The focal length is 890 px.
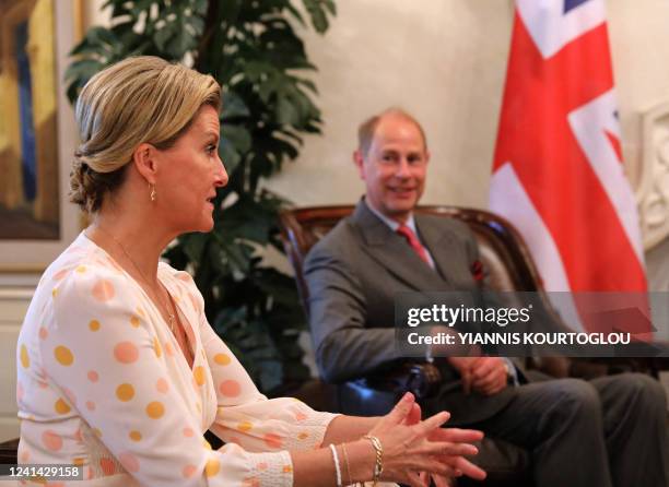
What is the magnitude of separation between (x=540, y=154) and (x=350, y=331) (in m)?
1.30

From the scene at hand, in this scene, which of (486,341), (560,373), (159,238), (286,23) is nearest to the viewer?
(159,238)

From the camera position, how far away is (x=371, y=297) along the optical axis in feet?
9.45

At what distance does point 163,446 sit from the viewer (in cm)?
141

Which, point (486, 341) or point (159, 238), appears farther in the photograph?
point (486, 341)

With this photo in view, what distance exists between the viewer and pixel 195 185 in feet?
5.33

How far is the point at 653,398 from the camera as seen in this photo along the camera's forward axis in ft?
8.64

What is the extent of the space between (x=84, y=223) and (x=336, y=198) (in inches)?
46.6

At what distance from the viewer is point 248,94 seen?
3.67 meters

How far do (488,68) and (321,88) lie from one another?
29.8 inches

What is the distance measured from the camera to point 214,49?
11.9 feet

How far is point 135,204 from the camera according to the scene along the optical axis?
63.3 inches

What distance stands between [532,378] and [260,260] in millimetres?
1378

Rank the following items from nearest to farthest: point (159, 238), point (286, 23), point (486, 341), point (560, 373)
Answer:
point (159, 238) → point (486, 341) → point (560, 373) → point (286, 23)

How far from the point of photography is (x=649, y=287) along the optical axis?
12.4 ft

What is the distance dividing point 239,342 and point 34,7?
6.14 feet

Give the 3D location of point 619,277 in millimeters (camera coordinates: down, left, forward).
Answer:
(136, -1121, 3502)

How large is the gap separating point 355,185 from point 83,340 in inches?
109

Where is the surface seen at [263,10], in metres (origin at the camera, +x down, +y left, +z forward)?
(-0.96, 0.29, 3.66)

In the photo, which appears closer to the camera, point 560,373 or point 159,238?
point 159,238

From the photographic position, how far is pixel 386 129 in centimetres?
319

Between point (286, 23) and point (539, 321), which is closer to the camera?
point (539, 321)

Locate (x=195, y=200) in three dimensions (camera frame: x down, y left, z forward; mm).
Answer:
(-79, 256, 1634)
